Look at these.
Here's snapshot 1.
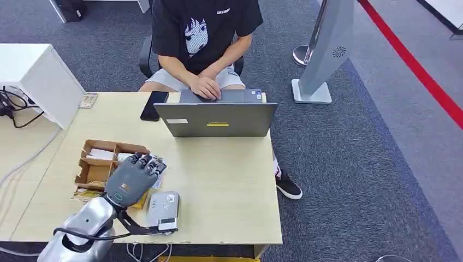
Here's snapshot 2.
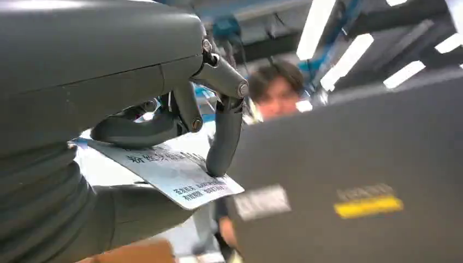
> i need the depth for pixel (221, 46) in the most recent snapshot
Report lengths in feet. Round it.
7 feet
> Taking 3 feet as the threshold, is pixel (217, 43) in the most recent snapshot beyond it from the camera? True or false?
True
